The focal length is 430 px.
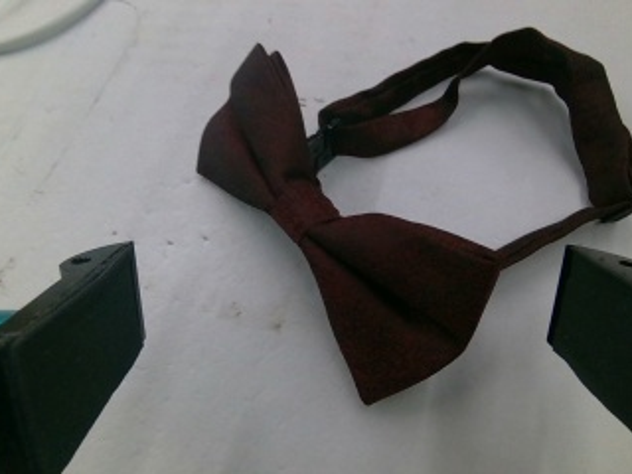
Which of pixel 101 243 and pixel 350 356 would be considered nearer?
pixel 350 356

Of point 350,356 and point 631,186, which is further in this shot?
point 631,186

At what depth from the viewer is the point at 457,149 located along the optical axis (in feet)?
0.56

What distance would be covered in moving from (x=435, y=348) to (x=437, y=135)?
0.338ft

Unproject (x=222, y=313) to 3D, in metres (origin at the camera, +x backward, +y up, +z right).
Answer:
(-0.154, -0.027, -0.034)

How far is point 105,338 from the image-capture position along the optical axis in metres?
0.08

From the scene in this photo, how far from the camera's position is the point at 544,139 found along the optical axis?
0.556ft

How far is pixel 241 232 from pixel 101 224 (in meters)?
0.06

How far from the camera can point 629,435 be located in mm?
125

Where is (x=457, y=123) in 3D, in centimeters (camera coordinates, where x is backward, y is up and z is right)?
(-17.7, 4.6, 5.8)

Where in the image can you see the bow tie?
[378, 277]

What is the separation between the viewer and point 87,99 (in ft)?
0.68

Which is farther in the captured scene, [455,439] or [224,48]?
[224,48]

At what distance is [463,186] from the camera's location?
164 mm

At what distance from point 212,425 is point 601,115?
0.576 ft

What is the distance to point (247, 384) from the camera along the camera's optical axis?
0.14 meters

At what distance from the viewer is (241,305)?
15.4 centimetres

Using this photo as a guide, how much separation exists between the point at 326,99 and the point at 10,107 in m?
0.16
